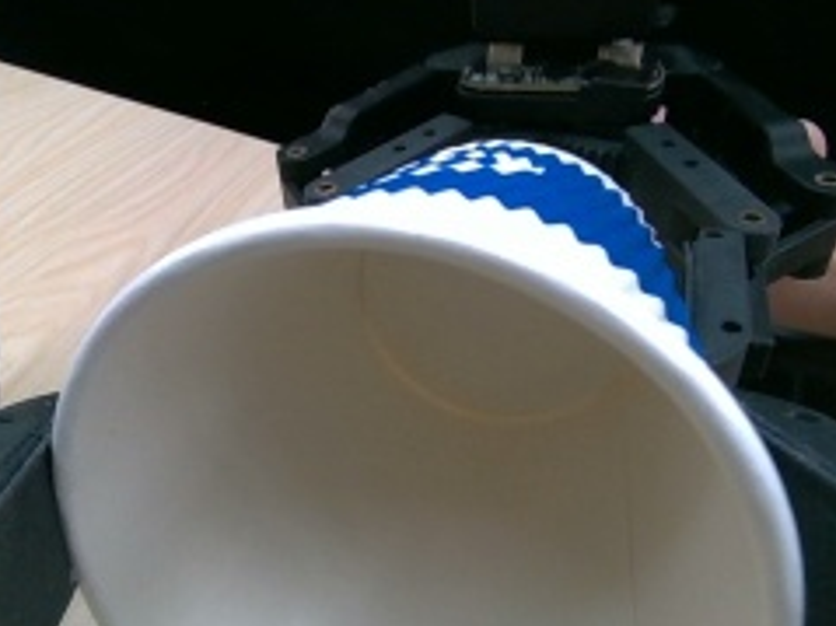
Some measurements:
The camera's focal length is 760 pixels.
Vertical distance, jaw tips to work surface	12.5 centimeters
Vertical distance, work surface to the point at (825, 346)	4.4 centimeters
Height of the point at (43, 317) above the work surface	0.0 centimeters
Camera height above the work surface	19.5 centimeters
